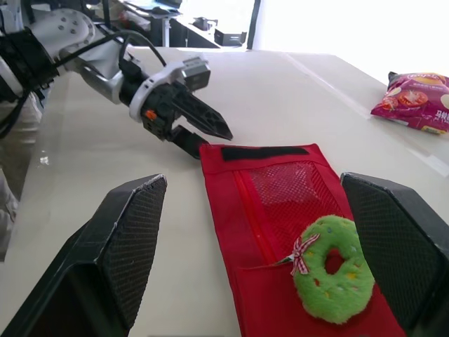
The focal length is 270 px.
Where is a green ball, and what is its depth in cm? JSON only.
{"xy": [334, 298], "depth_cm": 18.2}
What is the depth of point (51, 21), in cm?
32.1
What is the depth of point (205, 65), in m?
0.36
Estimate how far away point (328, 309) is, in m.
0.18
